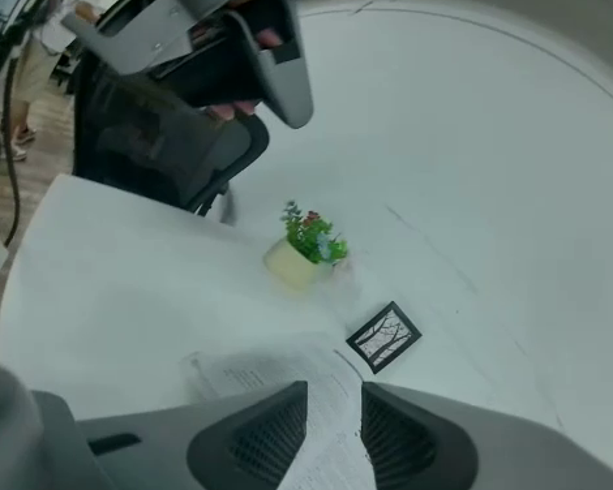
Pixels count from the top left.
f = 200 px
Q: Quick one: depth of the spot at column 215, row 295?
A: 11.5 inches.
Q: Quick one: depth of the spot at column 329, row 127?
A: 28.7 inches.
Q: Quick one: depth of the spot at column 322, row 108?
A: 30.7 inches.
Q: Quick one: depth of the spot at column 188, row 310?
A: 9.3 inches.
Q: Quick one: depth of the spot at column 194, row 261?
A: 12.5 inches.
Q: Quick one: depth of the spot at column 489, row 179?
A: 15.2 inches.
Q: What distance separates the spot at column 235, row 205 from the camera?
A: 37.0 inches.
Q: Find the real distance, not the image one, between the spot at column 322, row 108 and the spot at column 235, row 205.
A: 22.6 inches.
